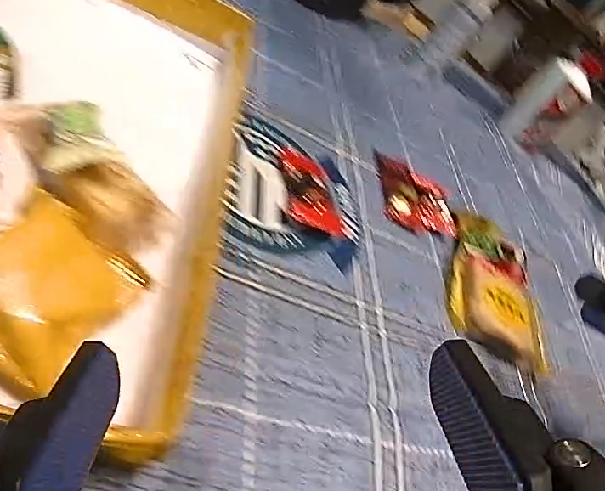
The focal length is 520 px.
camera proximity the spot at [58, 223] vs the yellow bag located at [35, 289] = The yellow bag located at [35, 289]
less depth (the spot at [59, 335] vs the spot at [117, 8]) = The spot at [59, 335]
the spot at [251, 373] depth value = 22.9 cm
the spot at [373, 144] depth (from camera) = 44.1 cm
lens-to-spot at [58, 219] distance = 18.1 cm
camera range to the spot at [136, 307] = 20.9 cm
